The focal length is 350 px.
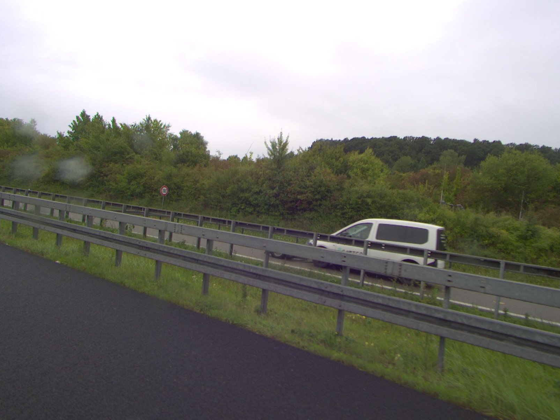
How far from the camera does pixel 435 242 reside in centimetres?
944

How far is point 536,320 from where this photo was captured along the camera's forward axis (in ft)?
21.4

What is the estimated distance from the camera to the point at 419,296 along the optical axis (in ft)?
25.3

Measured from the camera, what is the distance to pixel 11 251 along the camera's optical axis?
787 centimetres

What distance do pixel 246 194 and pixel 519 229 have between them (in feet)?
57.9

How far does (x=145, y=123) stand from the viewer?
41.8 metres

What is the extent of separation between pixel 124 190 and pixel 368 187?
82.3ft

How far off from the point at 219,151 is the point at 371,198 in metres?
26.2

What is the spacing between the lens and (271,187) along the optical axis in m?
25.9

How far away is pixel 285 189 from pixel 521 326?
64.0 ft

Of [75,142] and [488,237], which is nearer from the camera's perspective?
[488,237]

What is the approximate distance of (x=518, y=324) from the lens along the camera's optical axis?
6220 mm

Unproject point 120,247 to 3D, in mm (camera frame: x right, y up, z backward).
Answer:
(-3223, -744, -6984)

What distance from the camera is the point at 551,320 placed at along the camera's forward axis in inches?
290

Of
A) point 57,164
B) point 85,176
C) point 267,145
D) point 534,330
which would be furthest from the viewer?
point 57,164

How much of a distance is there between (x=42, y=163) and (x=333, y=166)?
135 feet

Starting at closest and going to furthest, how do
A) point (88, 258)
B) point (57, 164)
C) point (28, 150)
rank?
point (88, 258) → point (57, 164) → point (28, 150)

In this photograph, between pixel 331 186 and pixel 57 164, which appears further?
pixel 57 164

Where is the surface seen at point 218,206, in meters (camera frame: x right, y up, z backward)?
(-5.11, 0.29, -28.96)

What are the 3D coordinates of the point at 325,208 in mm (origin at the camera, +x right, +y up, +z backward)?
(3133, 66, -23615)

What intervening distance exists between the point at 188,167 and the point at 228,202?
890cm

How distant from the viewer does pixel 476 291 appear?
390 centimetres
